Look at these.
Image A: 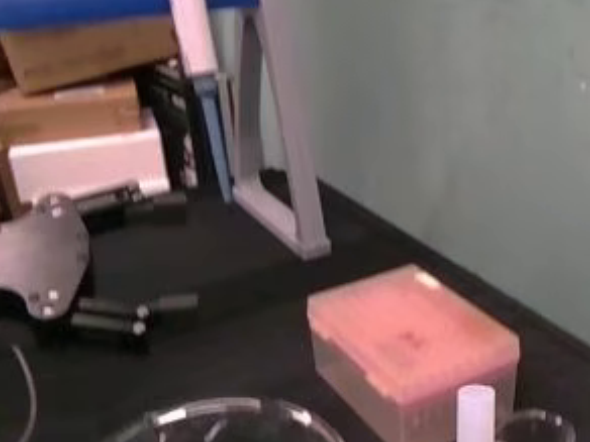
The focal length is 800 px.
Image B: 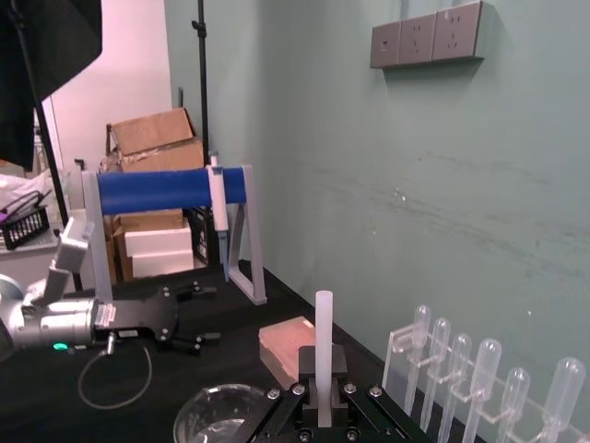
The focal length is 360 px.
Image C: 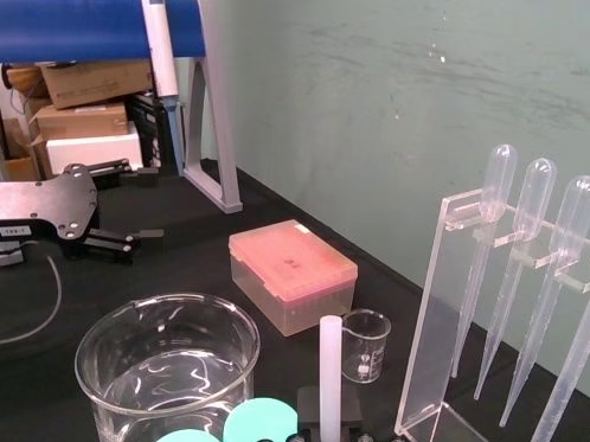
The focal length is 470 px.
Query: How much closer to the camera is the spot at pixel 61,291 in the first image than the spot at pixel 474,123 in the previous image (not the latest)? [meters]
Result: 0.278 metres
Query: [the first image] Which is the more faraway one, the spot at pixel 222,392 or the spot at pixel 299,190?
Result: the spot at pixel 299,190
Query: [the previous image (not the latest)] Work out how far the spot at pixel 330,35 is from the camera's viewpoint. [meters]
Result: approximately 0.993 metres
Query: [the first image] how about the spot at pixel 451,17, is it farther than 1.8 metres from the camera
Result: no
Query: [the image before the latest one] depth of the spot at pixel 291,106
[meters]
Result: approximately 1.206 metres
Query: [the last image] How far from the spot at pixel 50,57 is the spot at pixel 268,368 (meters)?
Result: approximately 0.412 metres
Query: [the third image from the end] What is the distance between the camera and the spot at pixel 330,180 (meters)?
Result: approximately 1.478 metres
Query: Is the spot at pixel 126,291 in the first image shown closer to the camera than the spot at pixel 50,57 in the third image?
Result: no
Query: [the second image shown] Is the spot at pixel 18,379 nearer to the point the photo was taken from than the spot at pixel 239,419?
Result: no
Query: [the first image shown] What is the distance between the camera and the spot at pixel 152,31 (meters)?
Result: approximately 1.878 metres
